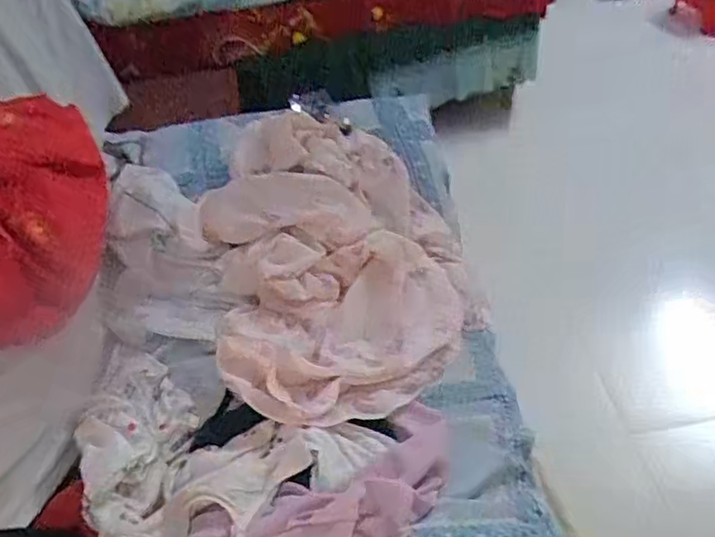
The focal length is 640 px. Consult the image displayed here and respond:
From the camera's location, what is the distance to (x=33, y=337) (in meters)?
0.90

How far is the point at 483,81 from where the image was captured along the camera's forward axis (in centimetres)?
214.5

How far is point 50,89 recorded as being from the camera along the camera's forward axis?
1.47 m

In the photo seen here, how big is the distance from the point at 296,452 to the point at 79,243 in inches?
21.09

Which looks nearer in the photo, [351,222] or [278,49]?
[351,222]

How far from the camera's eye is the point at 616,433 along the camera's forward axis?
146.3cm

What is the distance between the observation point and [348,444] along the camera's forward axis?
0.81m

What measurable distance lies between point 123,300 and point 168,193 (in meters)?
0.21

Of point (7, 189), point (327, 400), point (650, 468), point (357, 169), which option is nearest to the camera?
point (327, 400)

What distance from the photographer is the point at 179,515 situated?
715mm

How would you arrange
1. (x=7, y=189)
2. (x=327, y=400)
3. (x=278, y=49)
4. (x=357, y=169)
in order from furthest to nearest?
(x=278, y=49)
(x=357, y=169)
(x=7, y=189)
(x=327, y=400)

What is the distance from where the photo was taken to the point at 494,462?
2.629 feet

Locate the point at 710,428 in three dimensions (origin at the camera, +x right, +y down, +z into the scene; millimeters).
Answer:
(782, 355, 1429)

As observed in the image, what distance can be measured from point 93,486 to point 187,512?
141mm

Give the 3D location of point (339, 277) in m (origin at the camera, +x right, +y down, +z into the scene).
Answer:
(-0.028, 0.014, 1.015)

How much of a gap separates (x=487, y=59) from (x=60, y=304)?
152.5cm

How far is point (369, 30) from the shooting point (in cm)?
212.1

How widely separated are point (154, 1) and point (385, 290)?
5.132 ft

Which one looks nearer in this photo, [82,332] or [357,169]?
[82,332]

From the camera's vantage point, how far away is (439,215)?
1129mm

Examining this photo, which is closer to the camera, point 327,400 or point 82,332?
point 327,400

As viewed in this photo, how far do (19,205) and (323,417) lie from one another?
55.1cm

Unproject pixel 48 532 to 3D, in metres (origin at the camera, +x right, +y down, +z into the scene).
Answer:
(-0.371, 0.316, 0.774)
